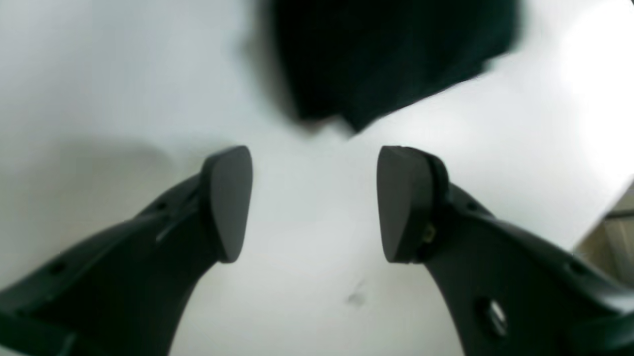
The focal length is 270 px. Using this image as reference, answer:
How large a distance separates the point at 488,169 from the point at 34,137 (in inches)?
13.30

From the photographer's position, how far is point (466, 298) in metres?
0.072

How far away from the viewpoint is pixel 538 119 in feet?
0.936

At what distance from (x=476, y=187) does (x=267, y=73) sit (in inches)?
8.23

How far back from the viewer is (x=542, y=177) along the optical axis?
0.281m

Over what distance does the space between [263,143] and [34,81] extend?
0.130 m

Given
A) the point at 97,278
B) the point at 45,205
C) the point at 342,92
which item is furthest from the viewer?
the point at 342,92

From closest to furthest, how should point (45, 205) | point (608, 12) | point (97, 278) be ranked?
1. point (97, 278)
2. point (45, 205)
3. point (608, 12)

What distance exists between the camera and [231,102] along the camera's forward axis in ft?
0.603

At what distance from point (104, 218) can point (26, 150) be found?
5.4 cm

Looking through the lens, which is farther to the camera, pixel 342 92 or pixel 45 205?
pixel 342 92

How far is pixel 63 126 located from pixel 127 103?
0.114ft

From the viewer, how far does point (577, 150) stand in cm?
30.5

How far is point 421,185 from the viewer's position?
0.260ft

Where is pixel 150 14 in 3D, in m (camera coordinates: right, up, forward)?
(-0.106, 0.104, 0.174)

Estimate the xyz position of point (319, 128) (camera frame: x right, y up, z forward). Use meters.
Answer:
(0.002, 0.036, 0.202)

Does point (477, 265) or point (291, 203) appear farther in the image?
point (291, 203)

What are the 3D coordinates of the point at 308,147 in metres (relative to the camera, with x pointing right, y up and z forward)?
(-0.006, 0.022, 0.199)

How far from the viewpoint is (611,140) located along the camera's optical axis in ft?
1.072

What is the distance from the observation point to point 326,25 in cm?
20.5

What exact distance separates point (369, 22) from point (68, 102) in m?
0.207

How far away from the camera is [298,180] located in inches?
7.64
